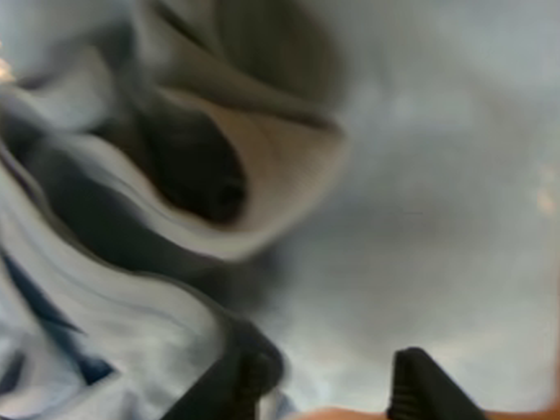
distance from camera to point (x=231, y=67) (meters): 0.134
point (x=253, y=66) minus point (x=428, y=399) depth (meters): 0.068
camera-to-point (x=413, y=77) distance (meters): 0.137
